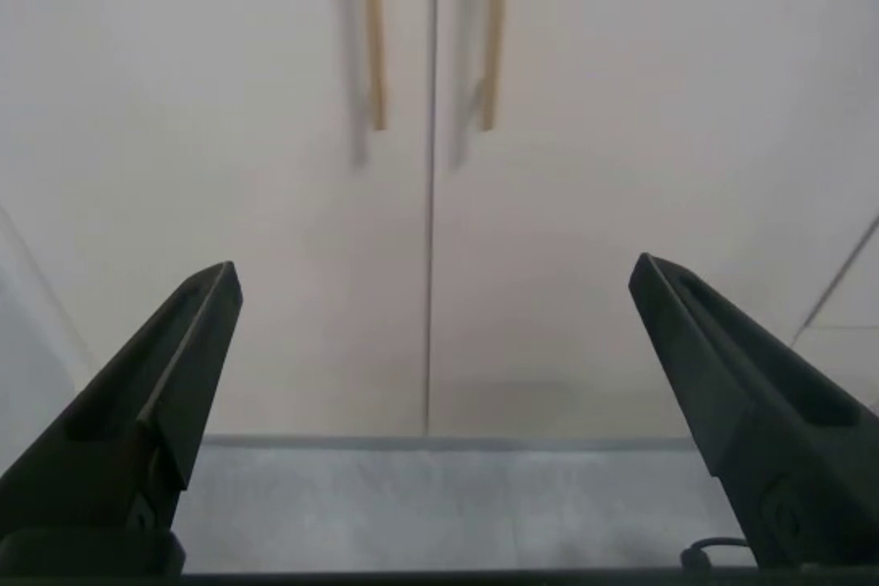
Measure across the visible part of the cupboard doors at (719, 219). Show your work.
Real size ≈ 40.8 cm
Endpoints: (435, 219), (874, 219)
Apparent size = 874 − 435 = 439 px
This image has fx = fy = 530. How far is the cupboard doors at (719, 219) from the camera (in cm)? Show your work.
Depth = focal length × real size ÷ apparent size = 530 × 40.8 ÷ 439 = 49.3 cm
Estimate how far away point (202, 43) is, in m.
0.39
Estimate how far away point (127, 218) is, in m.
0.50
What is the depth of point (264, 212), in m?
0.49
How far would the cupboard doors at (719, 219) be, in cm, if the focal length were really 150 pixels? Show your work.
Depth = focal length × real size ÷ apparent size = 150 × 40.8 ÷ 439 = 13.9 cm
